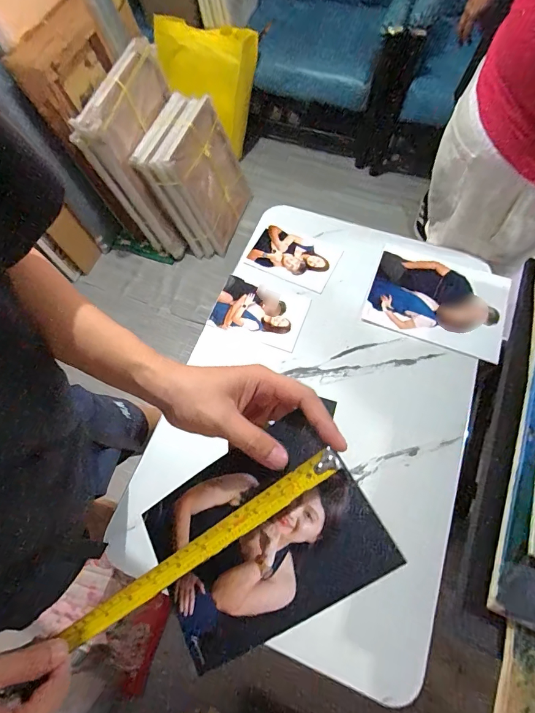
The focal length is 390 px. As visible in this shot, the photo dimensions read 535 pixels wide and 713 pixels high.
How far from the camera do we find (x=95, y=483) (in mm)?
562

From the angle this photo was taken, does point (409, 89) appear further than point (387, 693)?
Yes

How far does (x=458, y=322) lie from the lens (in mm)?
790

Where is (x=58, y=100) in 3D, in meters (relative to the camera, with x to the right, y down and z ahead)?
(-0.652, -0.786, 1.148)

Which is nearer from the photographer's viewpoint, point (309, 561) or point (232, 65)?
point (309, 561)

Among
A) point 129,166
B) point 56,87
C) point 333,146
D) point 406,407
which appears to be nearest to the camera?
point 406,407

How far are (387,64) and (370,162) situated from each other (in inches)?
15.32

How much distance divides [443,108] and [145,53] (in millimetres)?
1071

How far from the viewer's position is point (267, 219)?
0.887m

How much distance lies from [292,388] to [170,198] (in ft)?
4.329

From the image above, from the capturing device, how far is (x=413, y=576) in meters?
0.630

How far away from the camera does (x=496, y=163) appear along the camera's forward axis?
726mm

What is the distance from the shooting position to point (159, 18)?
149.6 centimetres

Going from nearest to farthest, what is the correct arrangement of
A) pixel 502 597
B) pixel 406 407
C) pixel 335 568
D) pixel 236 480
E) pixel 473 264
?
1. pixel 335 568
2. pixel 236 480
3. pixel 502 597
4. pixel 406 407
5. pixel 473 264

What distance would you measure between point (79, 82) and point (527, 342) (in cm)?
151.8

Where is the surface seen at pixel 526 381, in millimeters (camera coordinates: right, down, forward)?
(384, 37, 635)

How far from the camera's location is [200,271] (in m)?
1.583

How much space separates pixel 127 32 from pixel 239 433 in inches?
72.15

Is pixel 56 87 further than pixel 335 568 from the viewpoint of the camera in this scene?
Yes

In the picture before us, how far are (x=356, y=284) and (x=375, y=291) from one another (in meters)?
0.041

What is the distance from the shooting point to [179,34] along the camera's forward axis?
4.956 feet

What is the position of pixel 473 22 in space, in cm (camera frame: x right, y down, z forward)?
(58.3, -96.7, 119.5)

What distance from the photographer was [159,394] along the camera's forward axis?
314 mm
